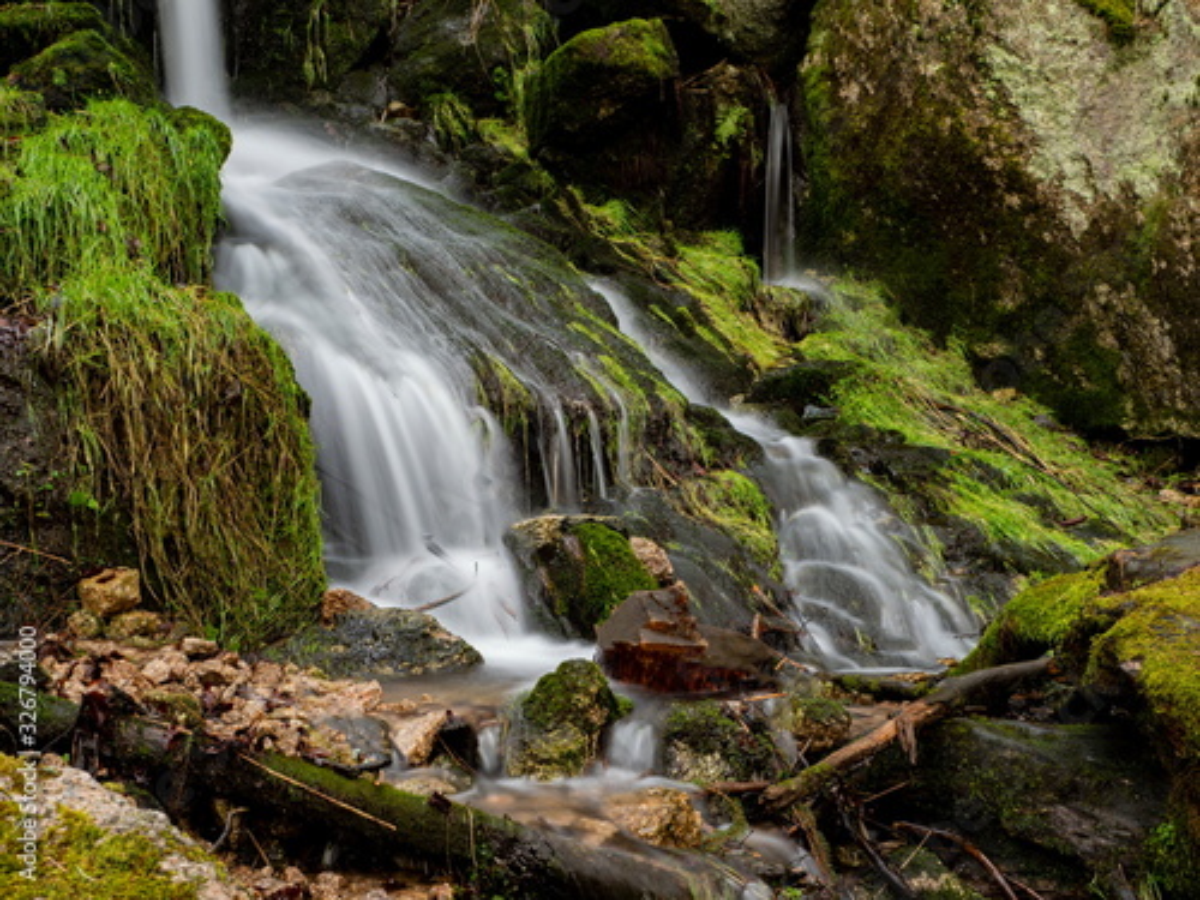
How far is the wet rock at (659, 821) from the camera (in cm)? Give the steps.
Edges: (602, 812), (703, 821)
True size ≈ 29.9 cm
Size in the image = √((703 − 602)² + (821 − 812)²) = 101 px
Focal length ≈ 900 px
Distance = focal length × true size / size in the image = 900 × 29.9 / 101 = 266.4 cm
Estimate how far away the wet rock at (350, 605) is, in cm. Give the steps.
Edges: (320, 620), (372, 602)
True size ≈ 26.7 cm
Size in the image = √((372 − 320)² + (620 − 602)²) = 55 px
Distance = focal length × true size / size in the image = 900 × 26.7 / 55 = 436.9 cm
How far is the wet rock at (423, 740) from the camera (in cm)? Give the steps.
Edges: (450, 711), (405, 765)
True size ≈ 22.6 cm
Size in the image = √((450 − 405)² + (765 − 711)²) = 70 px
Distance = focal length × true size / size in the image = 900 × 22.6 / 70 = 290.6 cm
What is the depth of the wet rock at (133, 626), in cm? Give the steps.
Edges: (105, 627), (169, 626)
True size ≈ 25.3 cm
Size in the image = √((169 − 105)² + (627 − 626)²) = 64 px
Distance = focal length × true size / size in the image = 900 × 25.3 / 64 = 355.8 cm
